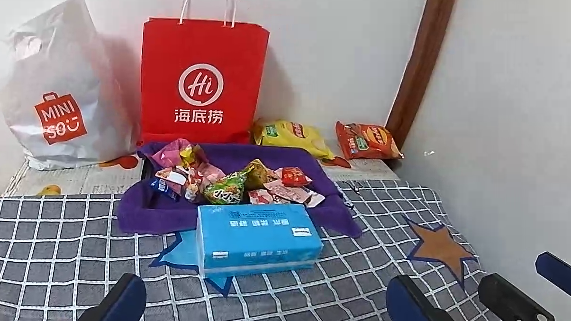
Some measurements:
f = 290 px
To photograph it on a seamless paper sweep, which of the blue tissue pack or the red paper bag @ (201,68) would need the longer sheet?
the red paper bag
Suppose the right arm holds the red paper bag @ (201,68) and the left arm holds the blue tissue pack, each across its width. Which arm has its fingers closer together, right arm or left arm?
left arm
